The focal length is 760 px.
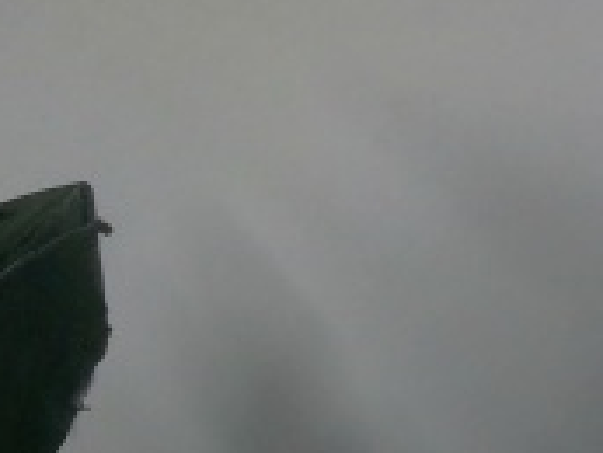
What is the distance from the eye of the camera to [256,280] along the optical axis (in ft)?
0.480

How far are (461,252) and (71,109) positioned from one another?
9.8 cm

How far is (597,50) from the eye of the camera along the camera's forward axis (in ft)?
0.506

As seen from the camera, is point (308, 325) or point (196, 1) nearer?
point (308, 325)

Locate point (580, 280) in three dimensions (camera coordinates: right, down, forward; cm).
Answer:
(4.9, 1.0, 13.0)

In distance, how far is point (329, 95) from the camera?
0.542ft

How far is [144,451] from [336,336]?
0.037 m

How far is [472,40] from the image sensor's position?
0.537ft

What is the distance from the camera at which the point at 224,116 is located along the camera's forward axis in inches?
6.67

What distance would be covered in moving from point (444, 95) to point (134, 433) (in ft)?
0.290

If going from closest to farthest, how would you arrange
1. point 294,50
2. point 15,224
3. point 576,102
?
point 15,224 < point 576,102 < point 294,50

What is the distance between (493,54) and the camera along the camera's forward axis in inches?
6.31

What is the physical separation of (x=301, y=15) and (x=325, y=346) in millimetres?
85

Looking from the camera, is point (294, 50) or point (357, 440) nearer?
point (357, 440)

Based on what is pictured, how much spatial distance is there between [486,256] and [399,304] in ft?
0.060

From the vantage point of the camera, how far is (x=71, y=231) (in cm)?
8.5

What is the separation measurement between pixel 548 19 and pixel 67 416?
12.9cm

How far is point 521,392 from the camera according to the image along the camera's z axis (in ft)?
0.404

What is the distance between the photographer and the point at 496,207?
0.141 metres

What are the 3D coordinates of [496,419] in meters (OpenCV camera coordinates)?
(0.032, 0.031, 0.122)

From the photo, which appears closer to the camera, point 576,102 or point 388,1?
point 576,102

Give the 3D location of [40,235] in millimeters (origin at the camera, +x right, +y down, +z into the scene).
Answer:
(-26, 1, 80)

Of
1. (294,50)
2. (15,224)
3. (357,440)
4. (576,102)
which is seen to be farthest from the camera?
(294,50)
